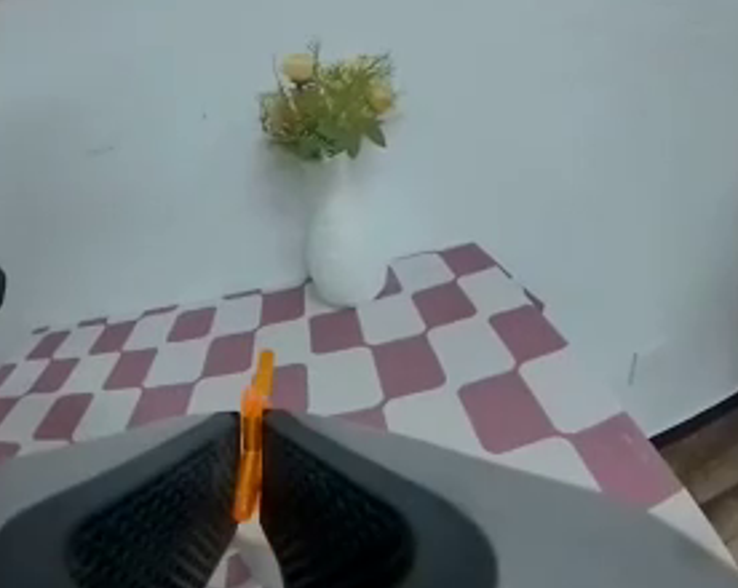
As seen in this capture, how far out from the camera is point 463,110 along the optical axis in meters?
0.554

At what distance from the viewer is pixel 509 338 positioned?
18.08 inches

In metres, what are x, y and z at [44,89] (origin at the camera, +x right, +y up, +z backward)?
(-0.476, 0.299, -0.422)

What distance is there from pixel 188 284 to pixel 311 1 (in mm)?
476

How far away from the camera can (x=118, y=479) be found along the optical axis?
0.213 ft

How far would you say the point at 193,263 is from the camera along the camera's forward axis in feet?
1.978

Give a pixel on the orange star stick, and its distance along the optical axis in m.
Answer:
(250, 442), 0.105 m

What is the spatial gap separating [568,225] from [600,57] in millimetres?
272

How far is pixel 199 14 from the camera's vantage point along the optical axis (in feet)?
1.389

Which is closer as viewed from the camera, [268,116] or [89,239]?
[268,116]

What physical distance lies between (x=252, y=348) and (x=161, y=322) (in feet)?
0.652

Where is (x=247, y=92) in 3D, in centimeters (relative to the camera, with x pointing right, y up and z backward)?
(-15.8, 27.6, -48.9)

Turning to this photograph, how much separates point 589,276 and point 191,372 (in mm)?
686

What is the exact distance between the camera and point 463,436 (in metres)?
0.364

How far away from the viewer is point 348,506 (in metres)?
0.078

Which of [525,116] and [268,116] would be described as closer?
[268,116]

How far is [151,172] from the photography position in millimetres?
519

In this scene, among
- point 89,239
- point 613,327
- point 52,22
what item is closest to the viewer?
point 52,22
